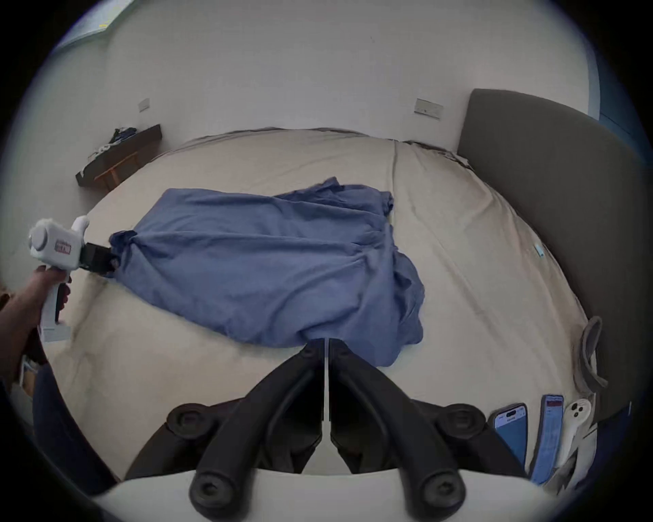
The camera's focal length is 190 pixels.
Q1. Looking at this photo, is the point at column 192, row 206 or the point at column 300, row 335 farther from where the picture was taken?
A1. The point at column 192, row 206.

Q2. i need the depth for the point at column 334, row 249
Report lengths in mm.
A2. Around 247 mm.

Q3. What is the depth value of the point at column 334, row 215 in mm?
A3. Around 299 mm.

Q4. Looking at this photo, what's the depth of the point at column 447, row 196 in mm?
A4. Around 461 mm.

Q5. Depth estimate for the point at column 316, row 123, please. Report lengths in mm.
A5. Around 1004 mm.

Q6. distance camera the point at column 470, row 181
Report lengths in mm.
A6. Around 617 mm.

